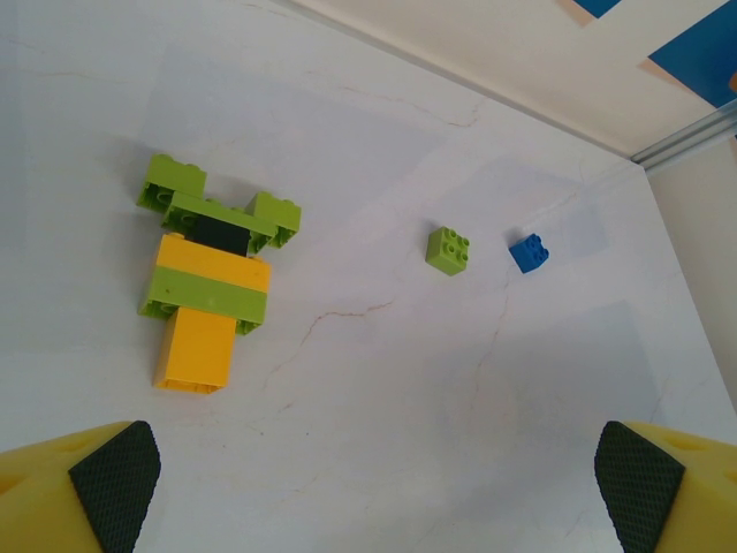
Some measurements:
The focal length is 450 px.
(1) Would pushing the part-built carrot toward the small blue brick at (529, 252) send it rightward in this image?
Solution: Yes.
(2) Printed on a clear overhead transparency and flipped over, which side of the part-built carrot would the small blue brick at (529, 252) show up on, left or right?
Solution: Left.
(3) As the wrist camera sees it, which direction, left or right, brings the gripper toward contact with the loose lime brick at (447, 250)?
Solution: Right.
